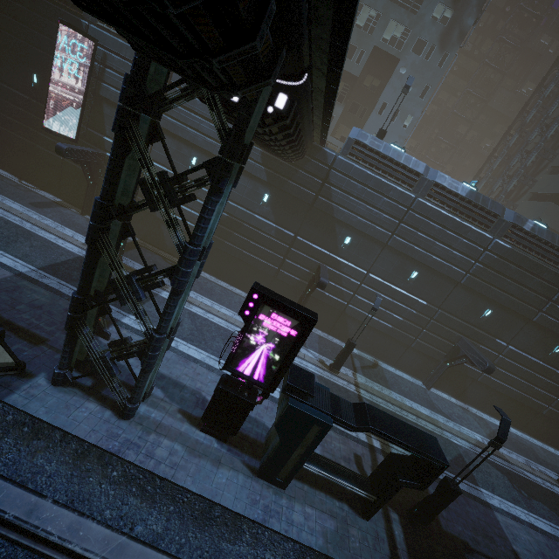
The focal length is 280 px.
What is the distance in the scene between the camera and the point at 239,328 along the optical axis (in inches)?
691

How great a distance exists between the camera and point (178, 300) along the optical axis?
814 centimetres

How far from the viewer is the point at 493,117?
49.0 metres

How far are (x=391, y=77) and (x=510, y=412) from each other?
3293 cm

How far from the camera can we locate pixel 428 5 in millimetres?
26516

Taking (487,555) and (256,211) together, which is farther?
(256,211)

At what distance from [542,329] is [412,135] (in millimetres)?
41942

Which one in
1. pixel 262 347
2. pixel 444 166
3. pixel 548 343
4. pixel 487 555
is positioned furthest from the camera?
pixel 444 166

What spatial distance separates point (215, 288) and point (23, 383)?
40.8 ft

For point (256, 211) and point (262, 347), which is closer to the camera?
point (262, 347)

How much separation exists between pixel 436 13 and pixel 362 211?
23833 millimetres

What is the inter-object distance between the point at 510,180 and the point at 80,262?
146 ft

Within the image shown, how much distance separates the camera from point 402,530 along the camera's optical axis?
10586mm

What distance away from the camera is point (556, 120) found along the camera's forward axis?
29.2 metres

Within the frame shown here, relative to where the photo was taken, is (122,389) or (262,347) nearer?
(262,347)

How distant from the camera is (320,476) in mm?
10047

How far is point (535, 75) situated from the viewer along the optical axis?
4544 centimetres

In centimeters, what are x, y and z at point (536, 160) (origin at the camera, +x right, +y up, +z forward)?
(3008, 1394, 3269)

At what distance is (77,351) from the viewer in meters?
9.39

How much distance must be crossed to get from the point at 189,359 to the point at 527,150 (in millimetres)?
42712

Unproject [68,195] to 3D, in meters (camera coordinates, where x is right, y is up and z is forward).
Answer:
(-16.41, 6.56, 21.75)

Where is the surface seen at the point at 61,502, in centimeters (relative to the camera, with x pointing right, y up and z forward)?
(-605, -620, 776)

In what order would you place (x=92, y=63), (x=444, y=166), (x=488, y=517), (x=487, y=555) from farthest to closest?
(x=444, y=166) → (x=92, y=63) → (x=488, y=517) → (x=487, y=555)
